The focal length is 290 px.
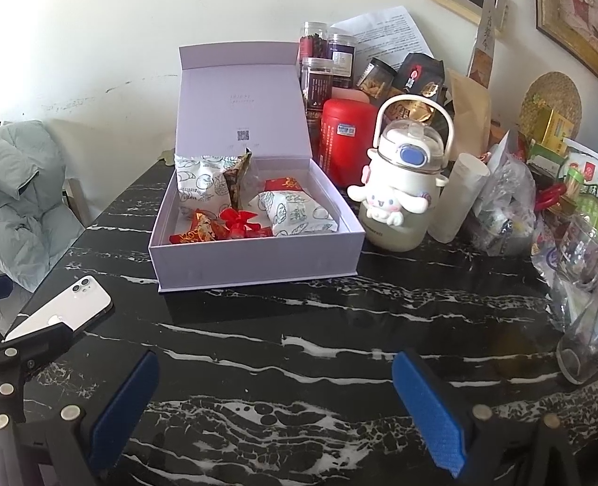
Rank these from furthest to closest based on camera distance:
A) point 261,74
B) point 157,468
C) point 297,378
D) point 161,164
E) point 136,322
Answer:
point 161,164 > point 261,74 > point 136,322 > point 297,378 > point 157,468

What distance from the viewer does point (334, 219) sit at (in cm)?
38.3

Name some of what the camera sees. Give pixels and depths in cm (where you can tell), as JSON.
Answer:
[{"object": "red canister", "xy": [346, 135], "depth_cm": 45.5}, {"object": "white cartoon water bottle", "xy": [400, 187]}, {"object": "black marble table", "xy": [302, 328], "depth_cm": 26.4}, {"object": "open lilac gift box", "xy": [255, 262], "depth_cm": 28.8}, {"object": "glass", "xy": [593, 342]}, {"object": "white phone", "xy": [67, 307], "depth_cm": 23.6}]

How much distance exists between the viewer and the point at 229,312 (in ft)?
0.889

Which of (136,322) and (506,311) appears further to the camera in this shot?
(506,311)

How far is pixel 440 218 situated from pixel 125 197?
0.528m

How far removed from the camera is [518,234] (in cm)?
34.3

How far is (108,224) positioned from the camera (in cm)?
38.1

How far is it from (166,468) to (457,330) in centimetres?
30.6

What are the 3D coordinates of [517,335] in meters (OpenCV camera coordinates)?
(0.273, 0.105, 0.266)

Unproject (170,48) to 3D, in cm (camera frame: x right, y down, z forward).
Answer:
(-30.4, -49.7, 54.5)

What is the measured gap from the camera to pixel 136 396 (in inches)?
3.02

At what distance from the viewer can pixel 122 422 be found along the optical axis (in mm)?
64

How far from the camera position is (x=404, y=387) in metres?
0.096

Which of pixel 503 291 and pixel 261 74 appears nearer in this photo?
pixel 503 291

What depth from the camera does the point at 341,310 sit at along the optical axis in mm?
285

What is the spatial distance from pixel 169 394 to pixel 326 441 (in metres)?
0.131

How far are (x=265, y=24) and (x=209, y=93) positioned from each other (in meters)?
0.258
